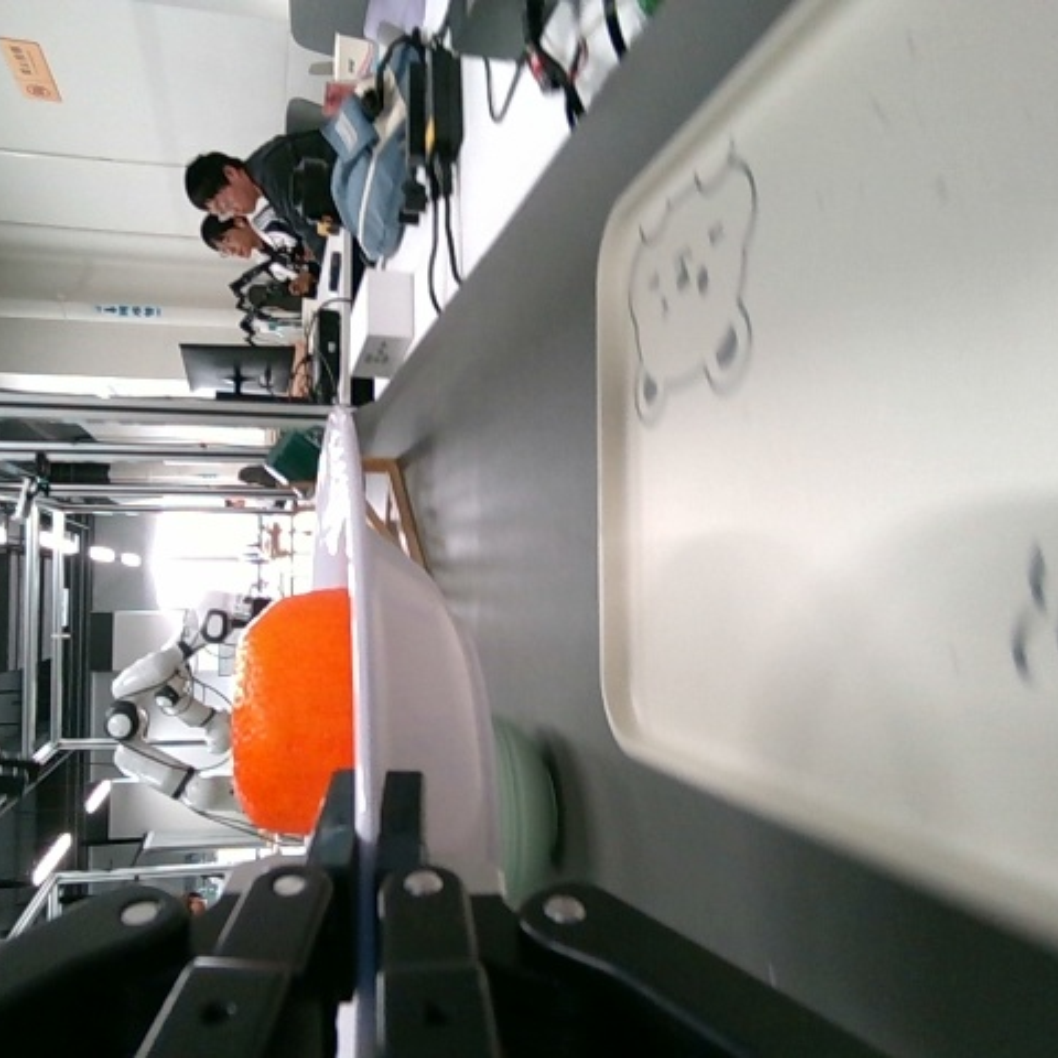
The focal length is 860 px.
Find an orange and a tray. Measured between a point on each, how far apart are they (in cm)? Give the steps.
Orange: pixel (294, 710), depth ≈ 20.8 cm
Tray: pixel (873, 441), depth ≈ 25.8 cm
Difference across the image ≈ 18.3 cm
Depth difference = 25.8 − 20.8 = 5.0 cm
Straight-line distance = √(difference across the image² + depth difference²) = √(18.3² + 5.0²) = 19.0 cm
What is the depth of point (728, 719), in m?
0.333
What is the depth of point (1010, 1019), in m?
0.209
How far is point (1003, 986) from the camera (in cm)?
21.1
